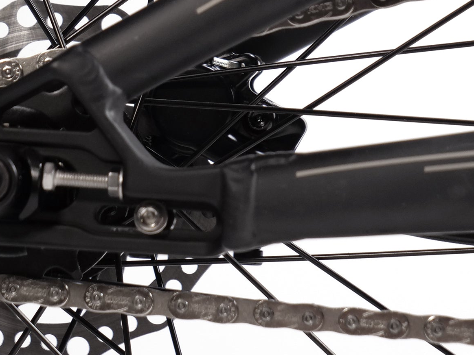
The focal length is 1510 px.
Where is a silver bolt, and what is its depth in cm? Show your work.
Pixel: (80, 180)
Endpoints: (40, 176), (121, 184)
Apparent size = sqrt((121 - 40)**2 + (184 - 176)**2) = 81 px
True size ~ 2.1 cm
Depth = focal length * true size / apparent size = 1510 * 2.1 / 81 = 39.1 cm
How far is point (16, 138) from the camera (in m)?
0.405
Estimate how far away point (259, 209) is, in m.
0.383
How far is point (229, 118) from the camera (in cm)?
45.5
